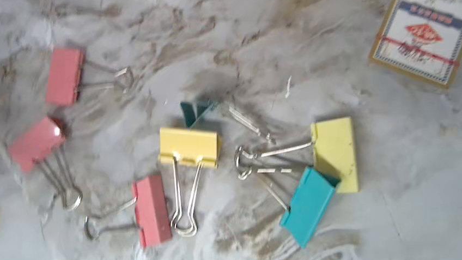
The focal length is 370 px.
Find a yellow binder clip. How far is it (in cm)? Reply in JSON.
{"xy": [185, 145], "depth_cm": 30.3}
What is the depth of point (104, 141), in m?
0.339
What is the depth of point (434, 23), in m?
0.270
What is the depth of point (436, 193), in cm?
26.5
